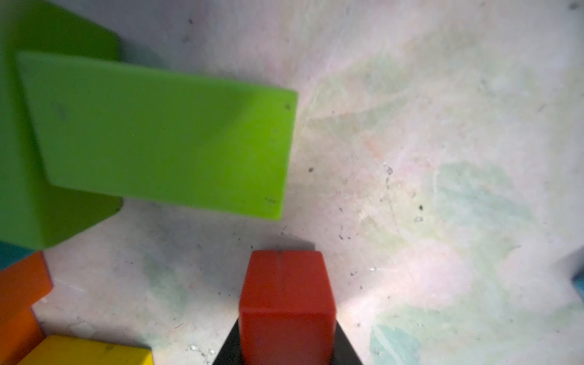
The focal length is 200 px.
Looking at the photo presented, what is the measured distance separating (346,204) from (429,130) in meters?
0.036

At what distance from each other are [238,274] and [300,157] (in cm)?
5.7

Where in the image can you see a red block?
(286,303)

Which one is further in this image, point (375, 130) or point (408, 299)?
point (408, 299)

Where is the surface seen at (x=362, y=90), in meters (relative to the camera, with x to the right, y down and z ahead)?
(0.024, -0.030, 0.066)

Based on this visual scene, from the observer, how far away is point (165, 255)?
0.090m

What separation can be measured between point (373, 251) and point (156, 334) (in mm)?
117

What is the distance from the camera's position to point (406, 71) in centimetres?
6.4

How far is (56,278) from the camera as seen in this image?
3.83 inches

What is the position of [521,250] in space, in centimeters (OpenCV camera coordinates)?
(9.5, 2.3, 8.3)

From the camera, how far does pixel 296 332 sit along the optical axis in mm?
63

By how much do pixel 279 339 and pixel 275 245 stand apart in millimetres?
32

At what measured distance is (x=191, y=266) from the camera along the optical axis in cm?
9.2

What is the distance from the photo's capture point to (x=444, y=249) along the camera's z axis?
84mm

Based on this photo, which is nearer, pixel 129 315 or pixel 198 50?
pixel 198 50

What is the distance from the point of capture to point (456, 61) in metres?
0.062

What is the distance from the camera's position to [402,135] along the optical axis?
0.070m

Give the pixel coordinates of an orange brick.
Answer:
[19,293]
